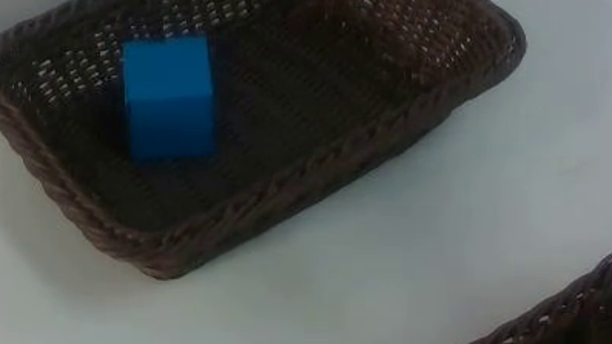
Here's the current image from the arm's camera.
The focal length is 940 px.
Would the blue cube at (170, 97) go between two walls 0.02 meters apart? no
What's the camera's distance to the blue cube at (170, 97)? 0.529 meters
